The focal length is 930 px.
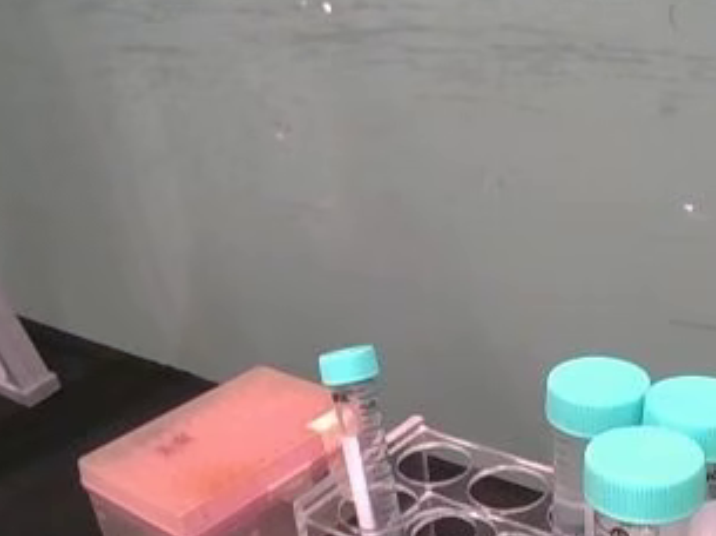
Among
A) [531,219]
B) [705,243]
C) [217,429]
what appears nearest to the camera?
[217,429]

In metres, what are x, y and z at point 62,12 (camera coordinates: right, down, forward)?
(-0.321, -0.275, 1.065)

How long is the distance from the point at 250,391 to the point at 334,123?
425mm

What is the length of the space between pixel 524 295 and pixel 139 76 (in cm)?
49.3

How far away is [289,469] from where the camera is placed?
0.411 metres

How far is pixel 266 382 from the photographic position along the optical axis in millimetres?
482

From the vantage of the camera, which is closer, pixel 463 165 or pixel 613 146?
pixel 613 146

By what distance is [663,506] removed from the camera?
242mm

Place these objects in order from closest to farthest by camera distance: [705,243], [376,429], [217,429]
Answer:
1. [376,429]
2. [217,429]
3. [705,243]

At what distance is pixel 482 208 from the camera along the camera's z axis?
77.3 cm

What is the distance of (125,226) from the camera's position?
114.1cm

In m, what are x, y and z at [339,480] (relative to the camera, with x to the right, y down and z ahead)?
(-0.007, 0.082, 0.350)

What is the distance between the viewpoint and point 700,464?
247mm

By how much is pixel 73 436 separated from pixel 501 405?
409 mm

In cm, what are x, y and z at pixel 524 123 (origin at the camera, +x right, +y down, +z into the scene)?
(12.8, -10.9, 71.8)

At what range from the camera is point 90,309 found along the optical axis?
1.275 meters

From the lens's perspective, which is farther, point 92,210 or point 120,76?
point 92,210

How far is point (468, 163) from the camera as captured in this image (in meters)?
0.768

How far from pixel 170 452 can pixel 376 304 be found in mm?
488

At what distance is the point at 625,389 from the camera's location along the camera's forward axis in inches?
11.40

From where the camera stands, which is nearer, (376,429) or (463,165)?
(376,429)

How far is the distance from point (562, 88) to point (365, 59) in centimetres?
18.8

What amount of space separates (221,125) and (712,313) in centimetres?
52.1
